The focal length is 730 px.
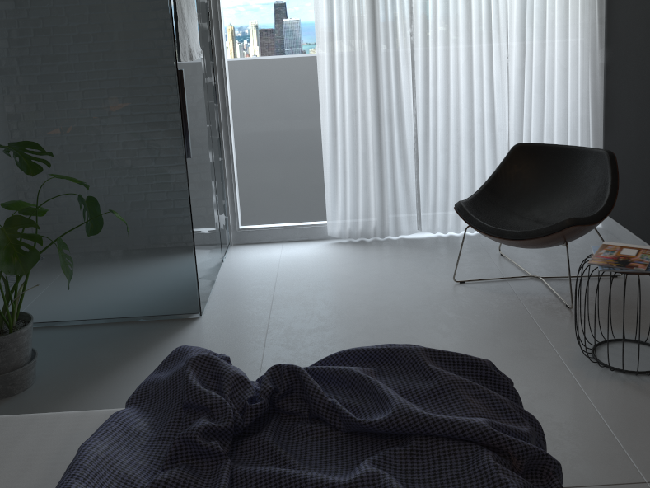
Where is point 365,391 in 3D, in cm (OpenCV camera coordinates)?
(10, 35, 179)

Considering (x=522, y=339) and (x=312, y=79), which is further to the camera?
(x=312, y=79)

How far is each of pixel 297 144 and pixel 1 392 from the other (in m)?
2.42

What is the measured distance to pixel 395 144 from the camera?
4.73m

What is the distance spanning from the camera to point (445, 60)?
14.8ft

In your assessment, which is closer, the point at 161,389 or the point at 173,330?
the point at 161,389

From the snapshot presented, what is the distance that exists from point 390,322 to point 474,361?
68.3 inches

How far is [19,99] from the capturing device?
11.5 feet

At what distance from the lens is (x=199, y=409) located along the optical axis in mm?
1784

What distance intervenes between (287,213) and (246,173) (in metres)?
0.39

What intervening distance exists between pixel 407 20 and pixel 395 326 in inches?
79.4

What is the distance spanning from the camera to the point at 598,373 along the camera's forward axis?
303 centimetres

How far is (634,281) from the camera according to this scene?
12.9 feet

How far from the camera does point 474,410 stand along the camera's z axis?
1.73 metres

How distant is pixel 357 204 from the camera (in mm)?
4820

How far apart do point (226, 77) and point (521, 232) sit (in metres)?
2.17

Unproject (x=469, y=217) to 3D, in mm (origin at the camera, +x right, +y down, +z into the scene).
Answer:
(762, -142, 3841)

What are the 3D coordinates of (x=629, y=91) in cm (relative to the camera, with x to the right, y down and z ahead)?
(181, -90, 422)

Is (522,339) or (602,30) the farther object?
(602,30)

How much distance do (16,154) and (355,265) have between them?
206 centimetres

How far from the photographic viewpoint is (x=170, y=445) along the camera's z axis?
1.69 meters

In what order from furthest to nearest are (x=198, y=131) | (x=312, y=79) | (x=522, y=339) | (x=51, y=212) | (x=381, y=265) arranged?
(x=312, y=79) > (x=381, y=265) > (x=198, y=131) > (x=51, y=212) > (x=522, y=339)

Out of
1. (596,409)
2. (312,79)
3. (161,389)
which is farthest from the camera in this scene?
(312,79)
